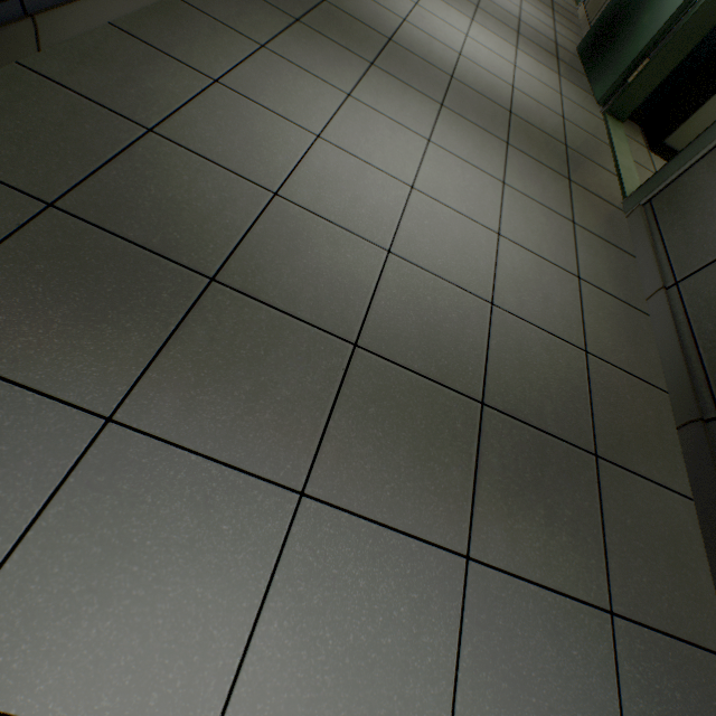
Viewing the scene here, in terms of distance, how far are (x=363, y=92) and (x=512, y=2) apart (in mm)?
4016

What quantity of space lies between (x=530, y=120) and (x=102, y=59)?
273cm

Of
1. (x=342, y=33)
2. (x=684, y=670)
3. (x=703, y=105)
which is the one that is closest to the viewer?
(x=684, y=670)

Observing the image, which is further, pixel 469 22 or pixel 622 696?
pixel 469 22

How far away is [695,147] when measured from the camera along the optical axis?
2.15 m

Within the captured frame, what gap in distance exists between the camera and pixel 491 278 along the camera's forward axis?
5.36 ft

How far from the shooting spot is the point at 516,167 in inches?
88.7

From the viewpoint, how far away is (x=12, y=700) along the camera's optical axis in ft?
2.02

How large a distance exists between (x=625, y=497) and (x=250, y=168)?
1.89 m

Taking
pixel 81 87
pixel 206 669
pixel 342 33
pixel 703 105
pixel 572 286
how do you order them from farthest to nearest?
pixel 703 105 > pixel 342 33 > pixel 572 286 > pixel 81 87 > pixel 206 669

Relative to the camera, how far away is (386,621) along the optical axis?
2.82ft

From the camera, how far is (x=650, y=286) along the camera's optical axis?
6.67 ft

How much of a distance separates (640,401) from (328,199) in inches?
63.9

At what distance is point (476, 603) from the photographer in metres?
0.95

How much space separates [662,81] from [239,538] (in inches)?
199

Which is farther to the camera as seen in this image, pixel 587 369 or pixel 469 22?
pixel 469 22

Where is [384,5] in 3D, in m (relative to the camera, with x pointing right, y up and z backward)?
(0.20, 2.74, -2.78)

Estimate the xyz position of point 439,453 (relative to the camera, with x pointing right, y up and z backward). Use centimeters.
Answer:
(25, -30, -112)

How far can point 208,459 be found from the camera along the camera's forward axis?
35.1 inches

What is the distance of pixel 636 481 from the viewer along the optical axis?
1354mm

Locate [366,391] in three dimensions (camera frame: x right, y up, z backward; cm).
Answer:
(3, -10, -114)

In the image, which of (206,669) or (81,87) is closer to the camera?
(206,669)

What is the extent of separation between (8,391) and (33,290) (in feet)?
0.93
